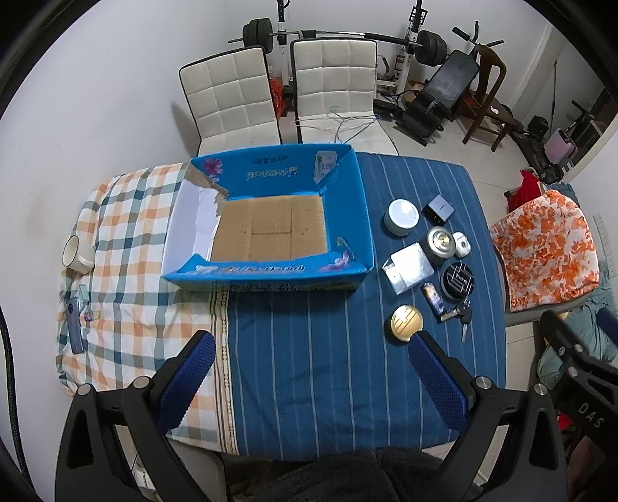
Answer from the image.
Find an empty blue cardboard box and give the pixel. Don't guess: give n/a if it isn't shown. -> (350,216)
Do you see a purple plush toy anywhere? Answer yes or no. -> No
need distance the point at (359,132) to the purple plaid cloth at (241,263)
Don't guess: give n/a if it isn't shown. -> n/a
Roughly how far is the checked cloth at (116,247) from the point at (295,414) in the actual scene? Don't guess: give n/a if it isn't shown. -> About 59.8cm
